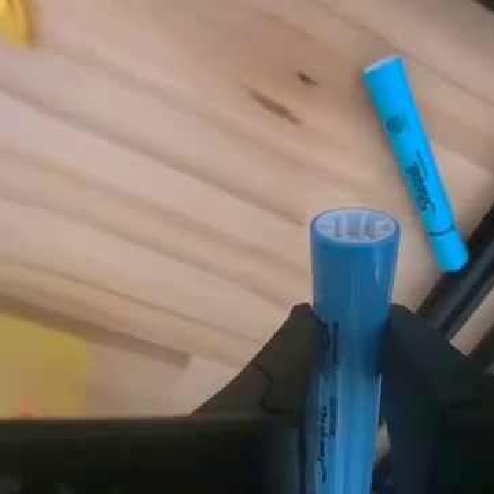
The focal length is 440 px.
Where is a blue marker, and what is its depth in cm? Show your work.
Position in the image: (383, 74)
Edges: (403, 170), (434, 159)
Apparent span = √((434 − 403)² + (170 − 159)²) = 33 px
Physical span ≈ 1.6 cm
Distance = focal length × physical span / apparent span = 440 × 1.6 / 33 = 21.3 cm
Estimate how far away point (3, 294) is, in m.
0.26
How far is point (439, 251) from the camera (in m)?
0.24
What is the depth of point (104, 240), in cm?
24.6
